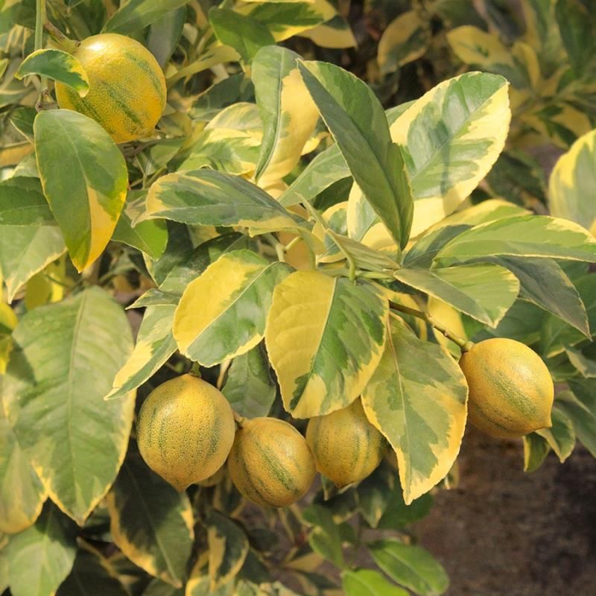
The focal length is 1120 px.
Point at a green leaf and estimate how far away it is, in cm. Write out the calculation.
Pixel: (417, 408)
Edge pixels: (399, 319), (428, 490)
Size in pixels = sqrt((428 - 399)**2 + (490 - 319)**2) = 173 px
True size ~ 9.1 cm
Depth = focal length * true size / size in pixels = 1120 * 9.1 / 173 = 58.9 cm
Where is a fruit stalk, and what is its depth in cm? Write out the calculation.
Pixel: (433, 324)
Edge pixels: (390, 302), (471, 346)
Size in pixels = sqrt((471 - 390)**2 + (346 - 302)**2) = 92 px
True size ~ 5.0 cm
Depth = focal length * true size / size in pixels = 1120 * 5.0 / 92 = 60.9 cm
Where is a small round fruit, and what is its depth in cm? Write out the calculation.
Pixel: (185, 430)
Edge pixels: (179, 489), (190, 375)
Size in pixels = sqrt((190 - 179)**2 + (489 - 375)**2) = 115 px
True size ~ 6.1 cm
Depth = focal length * true size / size in pixels = 1120 * 6.1 / 115 = 59.4 cm
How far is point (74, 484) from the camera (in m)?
0.712
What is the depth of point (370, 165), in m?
0.556
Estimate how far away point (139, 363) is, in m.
0.592
